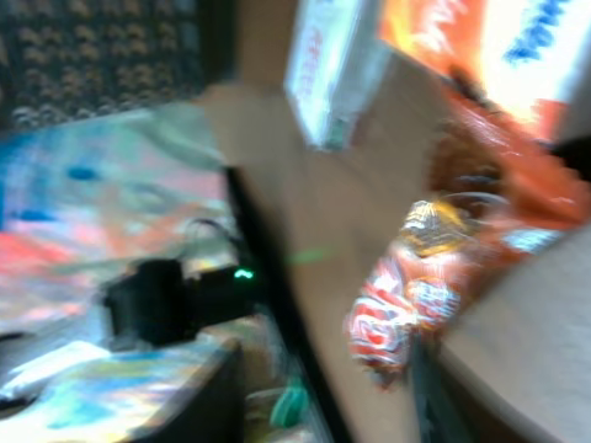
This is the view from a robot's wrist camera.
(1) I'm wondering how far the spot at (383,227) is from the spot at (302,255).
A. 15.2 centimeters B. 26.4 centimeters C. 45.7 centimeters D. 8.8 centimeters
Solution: A. 15.2 centimeters
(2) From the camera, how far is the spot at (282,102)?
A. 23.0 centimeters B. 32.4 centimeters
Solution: B. 32.4 centimeters
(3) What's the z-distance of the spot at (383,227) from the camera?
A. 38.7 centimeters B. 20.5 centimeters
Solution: B. 20.5 centimeters
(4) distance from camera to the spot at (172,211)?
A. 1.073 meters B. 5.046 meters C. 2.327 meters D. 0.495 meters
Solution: A. 1.073 meters
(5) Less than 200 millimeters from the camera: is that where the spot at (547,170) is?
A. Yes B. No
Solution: A. Yes
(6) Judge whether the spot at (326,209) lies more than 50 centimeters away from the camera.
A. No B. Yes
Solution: A. No
